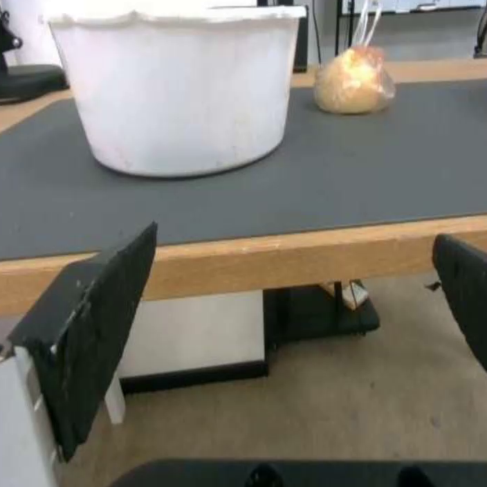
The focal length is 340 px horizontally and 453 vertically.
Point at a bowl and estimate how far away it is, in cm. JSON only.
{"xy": [177, 88], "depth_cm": 25.6}
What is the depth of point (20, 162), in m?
0.34
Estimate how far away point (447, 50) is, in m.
2.96
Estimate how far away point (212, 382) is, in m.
1.16
